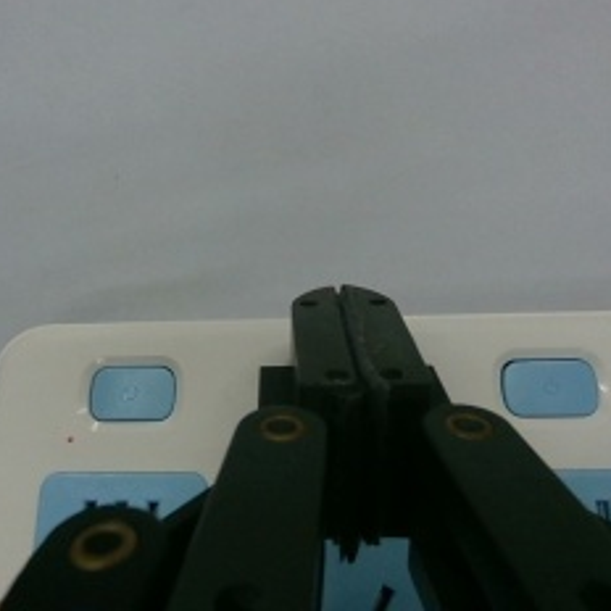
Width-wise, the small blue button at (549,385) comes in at 11 millimetres.
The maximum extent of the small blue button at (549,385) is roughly 18 millimetres.
